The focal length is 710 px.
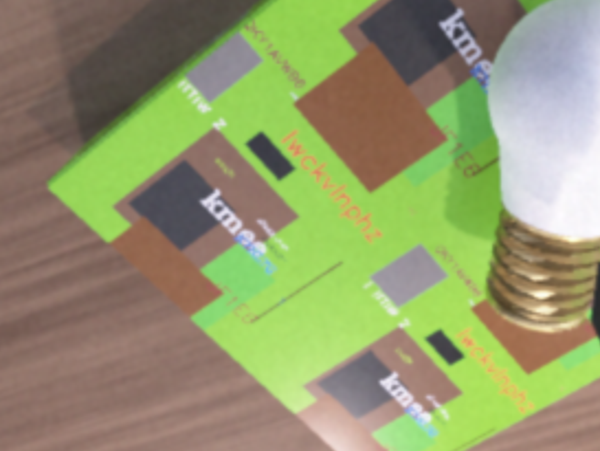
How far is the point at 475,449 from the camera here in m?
0.255

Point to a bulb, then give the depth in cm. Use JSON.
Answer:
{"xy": [576, 144], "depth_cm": 12.7}

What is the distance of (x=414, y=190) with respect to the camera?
0.590ft

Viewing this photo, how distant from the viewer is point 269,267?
196mm

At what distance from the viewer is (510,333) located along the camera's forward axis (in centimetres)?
19.8

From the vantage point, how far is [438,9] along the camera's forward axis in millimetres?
157

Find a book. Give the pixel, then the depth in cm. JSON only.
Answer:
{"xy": [392, 38], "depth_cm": 16.1}

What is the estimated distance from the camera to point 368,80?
0.167 m
